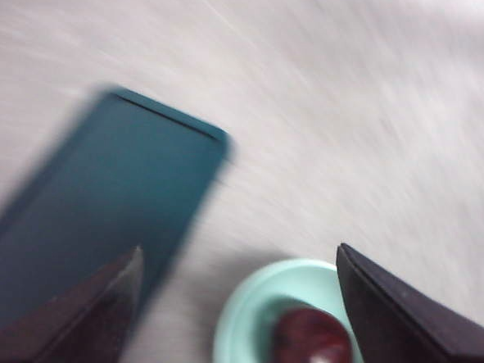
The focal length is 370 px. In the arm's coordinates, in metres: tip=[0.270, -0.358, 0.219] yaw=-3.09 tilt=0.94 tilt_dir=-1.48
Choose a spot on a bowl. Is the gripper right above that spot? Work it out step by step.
Bowl: at (243, 315)
Spot straight below the gripper: (257, 342)
Offset right in the picture ≈ -0.009 m
Offset up in the picture ≈ 0.016 m
Picture right, in the arm's axes = (cos(yaw), sin(yaw)) = (cos(-3.09), sin(-3.09)) = (-0.999, -0.052)
Picture up, in the arm's axes = (-sin(yaw), cos(yaw)) = (0.052, -0.999)
Move = offset right × picture right + offset up × picture up = -0.009 × (-0.999, -0.052) + 0.016 × (0.052, -0.999) = (0.010, -0.016) m
Target = tip + move = (0.270, -0.358) + (0.010, -0.016) = (0.280, -0.374) m
Length of the move = √(0.010² + (-0.016)²) = 0.019 m
Lined up (within 0.02 m)? 0.019 < 0.02, so yes
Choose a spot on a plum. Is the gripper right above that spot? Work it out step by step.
Plum: at (310, 337)
Spot straight below the gripper: (257, 342)
Offset right in the picture ≈ 0.036 m
Offset up in the picture ≈ -0.002 m
Picture right, in the arm's axes = (cos(yaw), sin(yaw)) = (cos(-3.09), sin(-3.09)) = (-0.999, -0.052)
Picture up, in the arm's axes = (-sin(yaw), cos(yaw)) = (0.052, -0.999)
Move = offset right × picture right + offset up × picture up = 0.036 × (-0.999, -0.052) + (-0.002) × (0.052, -0.999) = (-0.036, 0.000) m
Target = tip + move = (0.270, -0.358) + (-0.036, 0.000) = (0.234, -0.358) m
Length of the move = √((-0.036)² + 0.000²) = 0.036 m
Lined up (within 0.02 m)? 0.036 ≥ 0.02, so no
